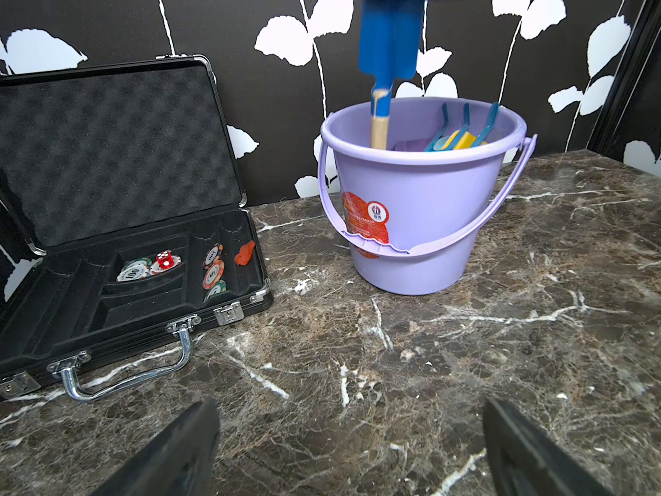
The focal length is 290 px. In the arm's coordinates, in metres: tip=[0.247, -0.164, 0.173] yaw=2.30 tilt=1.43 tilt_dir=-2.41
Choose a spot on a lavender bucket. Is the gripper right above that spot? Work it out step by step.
Lavender bucket: at (416, 222)
Where the gripper would land: below the image
Gap right in the image ≈ 0.065 m
Gap up in the image ≈ 0.196 m
Image right, in the arm's axes = (cos(yaw), sin(yaw)) = (cos(2.30), sin(2.30)) = (-0.666, 0.746)
Image up, in the arm's axes = (-sin(yaw), cos(yaw)) = (-0.746, -0.666)
Move = gap right × image right + gap up × image up = 0.065 × (-0.666, 0.746) + 0.196 × (-0.746, -0.666) = (-0.190, -0.082) m
Target = tip + move = (0.247, -0.164) + (-0.190, -0.082) = (0.057, -0.246) m
Length of the move = √((-0.190)² + (-0.082)²) = 0.207 m
Lined up (within 0.02 m)? 0.207 ≥ 0.02, so no
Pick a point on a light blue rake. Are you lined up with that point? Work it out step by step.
Light blue rake: at (466, 125)
Where the gripper would land: below the image
Gap right in the image ≈ 0.148 m
Gap up in the image ≈ 0.333 m
Image right, in the arm's axes = (cos(yaw), sin(yaw)) = (cos(2.30), sin(2.30)) = (-0.666, 0.746)
Image up, in the arm's axes = (-sin(yaw), cos(yaw)) = (-0.746, -0.666)
Move = gap right × image right + gap up × image up = 0.148 × (-0.666, 0.746) + 0.333 × (-0.746, -0.666) = (-0.347, -0.111) m
Target = tip + move = (0.247, -0.164) + (-0.347, -0.111) = (-0.100, -0.275) m
Length of the move = √((-0.347)² + (-0.111)²) = 0.364 m
Lined up (within 0.02 m)? 0.364 ≥ 0.02, so no
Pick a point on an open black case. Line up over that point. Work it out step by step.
Open black case: at (121, 285)
Where the gripper would land: below the image
Gap right in the image ≈ -0.299 m
Gap up in the image ≈ 0.234 m
Image right, in the arm's axes = (cos(yaw), sin(yaw)) = (cos(2.30), sin(2.30)) = (-0.666, 0.746)
Image up, in the arm's axes = (-sin(yaw), cos(yaw)) = (-0.746, -0.666)
Move = gap right × image right + gap up × image up = -0.299 × (-0.666, 0.746) + 0.234 × (-0.746, -0.666) = (0.025, -0.379) m
Target = tip + move = (0.247, -0.164) + (0.025, -0.379) = (0.272, -0.543) m
Length of the move = √(0.025² + (-0.379)²) = 0.380 m
Already lined up (within 0.02 m)? 0.380 ≥ 0.02, so no
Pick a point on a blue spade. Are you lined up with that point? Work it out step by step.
Blue spade: at (386, 40)
Where the gripper would land: below the image
Gap right in the image ≈ 0.035 m
Gap up in the image ≈ 0.241 m
Image right, in the arm's axes = (cos(yaw), sin(yaw)) = (cos(2.30), sin(2.30)) = (-0.666, 0.746)
Image up, in the arm's axes = (-sin(yaw), cos(yaw)) = (-0.746, -0.666)
Move = gap right × image right + gap up × image up = 0.035 × (-0.666, 0.746) + 0.241 × (-0.746, -0.666) = (-0.203, -0.134) m
Target = tip + move = (0.247, -0.164) + (-0.203, -0.134) = (0.044, -0.298) m
Length of the move = √((-0.203)² + (-0.134)²) = 0.243 m
Lined up (within 0.02 m)? 0.243 ≥ 0.02, so no
